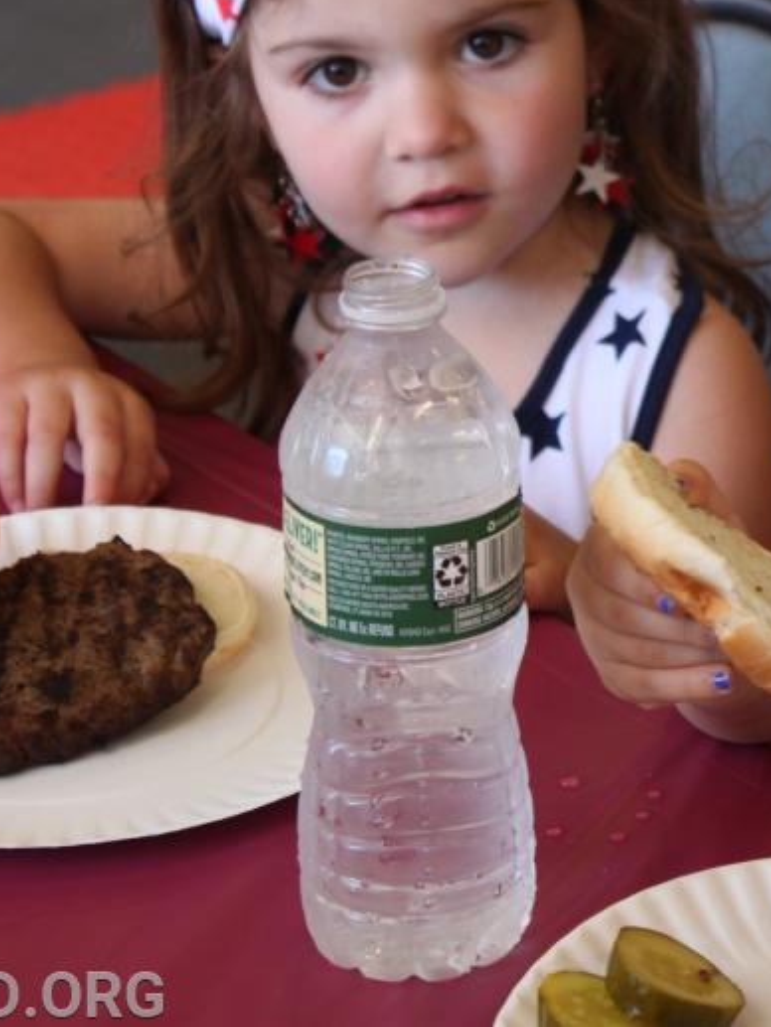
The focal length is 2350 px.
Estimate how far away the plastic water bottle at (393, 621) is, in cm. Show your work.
Edge pixels: (393, 259), (425, 982)
Physical size ≈ 33.4 cm
Size in the image = √((425 − 393)² + (982 − 259)²) = 724 px
Depth = focal length × physical size / size in the image = 2350 × 33.4 / 724 = 108.4 cm
